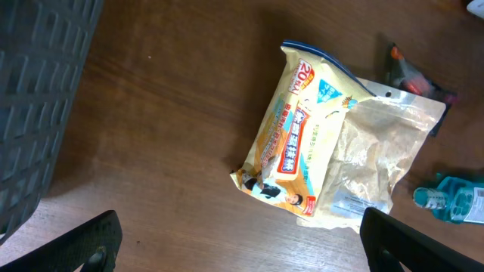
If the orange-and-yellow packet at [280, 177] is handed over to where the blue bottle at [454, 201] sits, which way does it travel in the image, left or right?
right

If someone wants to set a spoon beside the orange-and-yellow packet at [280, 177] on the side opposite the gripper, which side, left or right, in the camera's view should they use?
right

